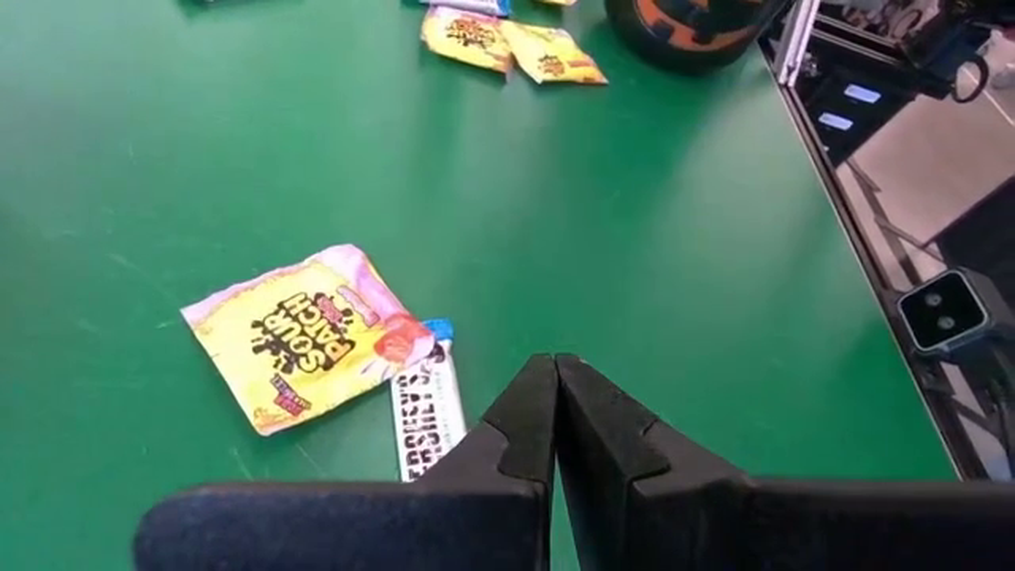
Moving sideways, through which edge could the yellow packet at 310,332 leave the frame after the shorter trip: left or right?

left

If you stood in front of the camera, facing it, which way, left or right, would you turn your head to look straight at the yellow packet at 310,332?

right

